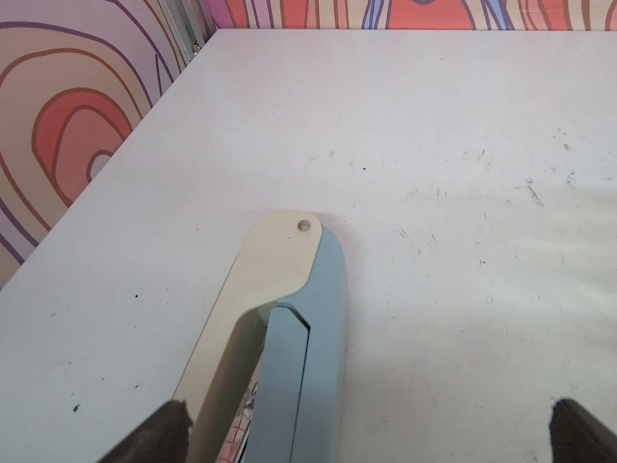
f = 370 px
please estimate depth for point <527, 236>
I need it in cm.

Approx. 19.6 centimeters.

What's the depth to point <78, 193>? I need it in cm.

Approx. 36.3 centimeters.

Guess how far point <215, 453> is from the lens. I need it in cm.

Approx. 14.3 centimeters.

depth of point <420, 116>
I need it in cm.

Approx. 27.6 centimeters.

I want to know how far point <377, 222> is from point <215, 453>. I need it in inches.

Approx. 5.3 inches.

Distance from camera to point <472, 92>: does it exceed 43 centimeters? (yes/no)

No.

